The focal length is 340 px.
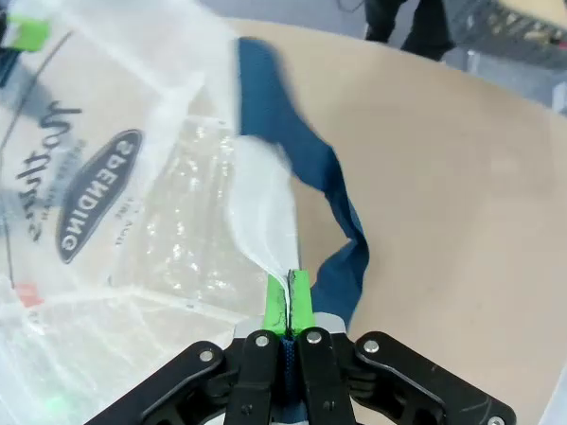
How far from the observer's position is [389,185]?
0.44 m

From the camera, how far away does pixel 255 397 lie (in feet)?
0.25

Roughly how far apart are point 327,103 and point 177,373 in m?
0.42

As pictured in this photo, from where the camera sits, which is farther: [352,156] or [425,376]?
[352,156]

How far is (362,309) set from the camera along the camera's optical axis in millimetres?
427

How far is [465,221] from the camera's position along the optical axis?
424 millimetres

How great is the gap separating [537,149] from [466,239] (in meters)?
0.19

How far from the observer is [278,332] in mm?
109

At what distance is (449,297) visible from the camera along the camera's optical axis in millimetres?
419

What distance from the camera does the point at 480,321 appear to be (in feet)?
1.35

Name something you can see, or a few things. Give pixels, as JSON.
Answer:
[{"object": "navy strap handle", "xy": [294, 149]}]

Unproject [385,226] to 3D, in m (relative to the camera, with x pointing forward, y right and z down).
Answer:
(0.433, 0.132, 0.018)

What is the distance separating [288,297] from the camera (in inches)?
5.09

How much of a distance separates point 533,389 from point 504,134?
0.40 m

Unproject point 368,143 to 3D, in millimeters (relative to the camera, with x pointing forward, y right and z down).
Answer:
(444, 113, -92)

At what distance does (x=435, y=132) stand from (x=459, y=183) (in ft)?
0.25

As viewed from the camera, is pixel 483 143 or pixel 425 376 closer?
pixel 425 376
